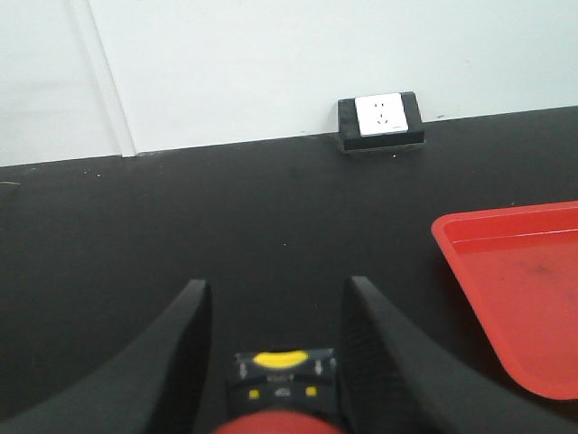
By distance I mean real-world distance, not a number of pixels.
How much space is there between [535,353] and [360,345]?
41.1 cm

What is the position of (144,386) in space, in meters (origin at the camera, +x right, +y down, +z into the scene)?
(-0.020, 0.029, 0.068)

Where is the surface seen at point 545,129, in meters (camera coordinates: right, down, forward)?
(0.479, -0.123, 0.816)

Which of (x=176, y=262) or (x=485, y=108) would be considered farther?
(x=485, y=108)

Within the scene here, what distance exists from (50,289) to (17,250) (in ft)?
0.434

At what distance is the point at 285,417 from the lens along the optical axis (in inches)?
3.26

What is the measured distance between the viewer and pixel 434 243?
22.87 inches

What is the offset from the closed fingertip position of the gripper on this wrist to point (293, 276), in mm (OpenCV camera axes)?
(17, 68, 439)

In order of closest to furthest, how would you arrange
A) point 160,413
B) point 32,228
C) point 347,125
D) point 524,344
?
point 160,413, point 524,344, point 32,228, point 347,125

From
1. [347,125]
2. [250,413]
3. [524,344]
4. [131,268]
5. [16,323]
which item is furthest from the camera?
[347,125]

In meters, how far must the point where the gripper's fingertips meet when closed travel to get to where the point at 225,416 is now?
0.335

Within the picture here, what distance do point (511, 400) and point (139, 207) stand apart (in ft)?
2.379

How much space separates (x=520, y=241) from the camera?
0.562 metres

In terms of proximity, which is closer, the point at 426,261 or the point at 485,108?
the point at 426,261

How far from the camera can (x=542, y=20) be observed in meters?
0.803

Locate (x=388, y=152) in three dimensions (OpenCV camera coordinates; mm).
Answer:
(197, -82, 809)

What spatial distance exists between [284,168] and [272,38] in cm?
23.8

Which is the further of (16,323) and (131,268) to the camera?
(131,268)

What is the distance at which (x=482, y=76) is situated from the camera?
856mm

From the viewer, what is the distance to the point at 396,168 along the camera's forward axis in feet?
2.488

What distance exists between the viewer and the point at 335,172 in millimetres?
772

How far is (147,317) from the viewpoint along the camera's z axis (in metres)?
0.528

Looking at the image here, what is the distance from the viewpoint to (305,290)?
0.536m

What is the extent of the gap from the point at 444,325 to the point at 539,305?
10.3cm

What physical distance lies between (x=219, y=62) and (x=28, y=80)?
361 mm

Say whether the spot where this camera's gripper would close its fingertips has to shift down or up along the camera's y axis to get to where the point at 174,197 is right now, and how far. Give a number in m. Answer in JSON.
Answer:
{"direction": "up", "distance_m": 0.030}

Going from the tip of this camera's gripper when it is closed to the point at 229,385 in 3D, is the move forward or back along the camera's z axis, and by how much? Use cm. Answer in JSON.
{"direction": "back", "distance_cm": 2.6}
